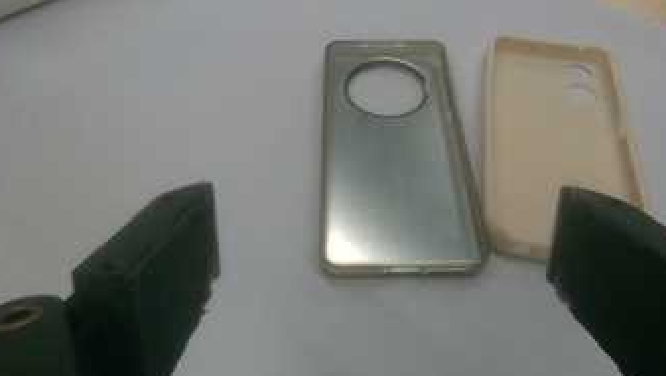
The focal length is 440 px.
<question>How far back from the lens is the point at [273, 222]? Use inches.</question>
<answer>8.8 in</answer>
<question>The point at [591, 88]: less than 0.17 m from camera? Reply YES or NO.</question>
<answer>NO</answer>
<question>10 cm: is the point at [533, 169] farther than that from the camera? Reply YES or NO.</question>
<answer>YES</answer>
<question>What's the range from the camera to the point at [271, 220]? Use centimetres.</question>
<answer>22.4 cm</answer>
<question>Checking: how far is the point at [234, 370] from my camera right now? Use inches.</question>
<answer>7.2 in</answer>
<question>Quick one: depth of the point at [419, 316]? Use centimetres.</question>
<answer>19.2 cm</answer>
